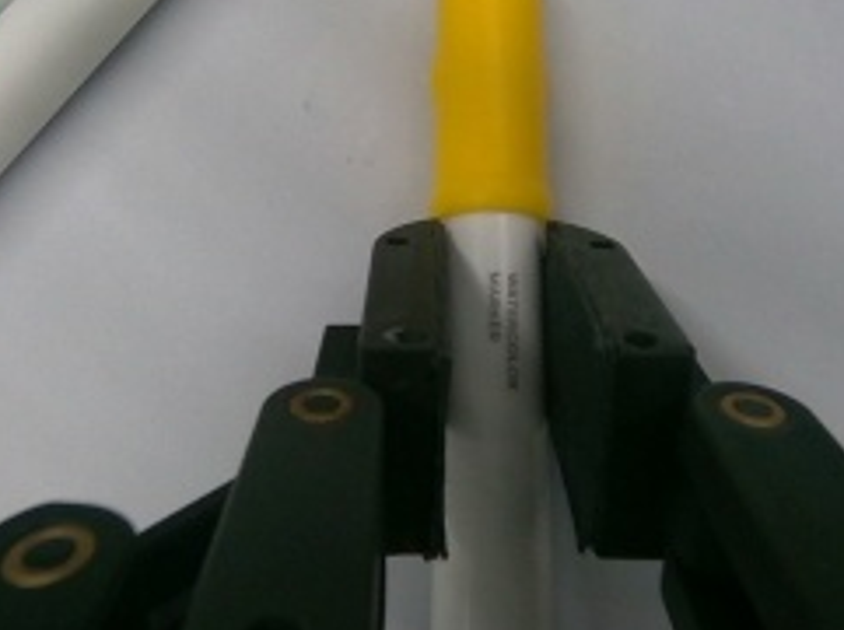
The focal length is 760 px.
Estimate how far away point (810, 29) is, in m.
0.128
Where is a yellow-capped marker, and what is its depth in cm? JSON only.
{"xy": [492, 71], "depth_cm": 9.4}
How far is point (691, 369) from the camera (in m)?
0.071
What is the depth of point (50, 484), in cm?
10.7
